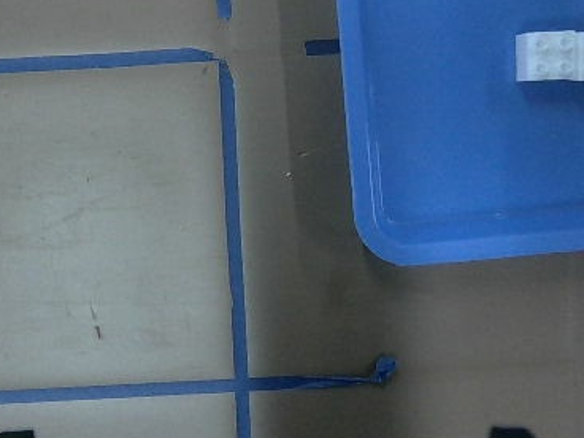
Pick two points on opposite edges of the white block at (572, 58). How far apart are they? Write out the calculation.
True size ≈ 3.3 cm
Edge pixels: (572, 30), (572, 80)
Size in pixels = 80 − 30 = 50 px
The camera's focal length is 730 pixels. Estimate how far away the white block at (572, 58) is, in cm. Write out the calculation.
Distance from the camera = focal length × true size ÷ size in pixels = 730 × 3.3 ÷ 50 = 48.2 cm
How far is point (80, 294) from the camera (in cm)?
53.5
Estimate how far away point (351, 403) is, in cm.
53.8
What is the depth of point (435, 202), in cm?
52.2
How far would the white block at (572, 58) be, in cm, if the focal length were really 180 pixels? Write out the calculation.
Distance from the camera = focal length × true size ÷ size in pixels = 180 × 3.3 ÷ 50 = 11.9 cm
